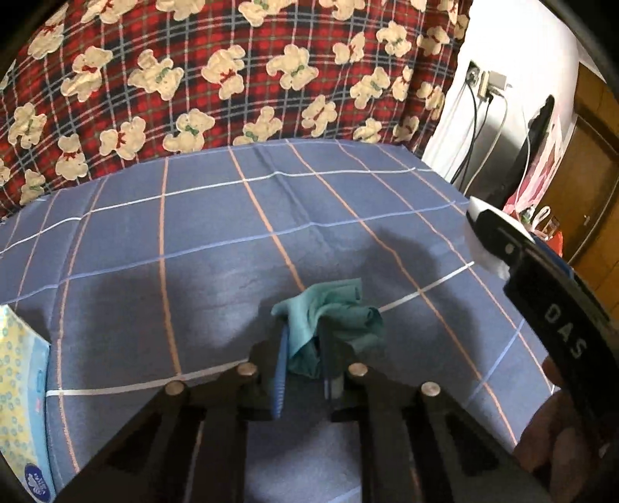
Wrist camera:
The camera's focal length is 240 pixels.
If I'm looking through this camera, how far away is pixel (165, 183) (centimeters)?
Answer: Close to 22 centimeters.
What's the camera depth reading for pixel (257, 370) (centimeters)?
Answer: 8 centimeters from the camera.
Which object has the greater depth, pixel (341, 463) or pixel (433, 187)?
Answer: Pixel (433, 187) is the farther one.
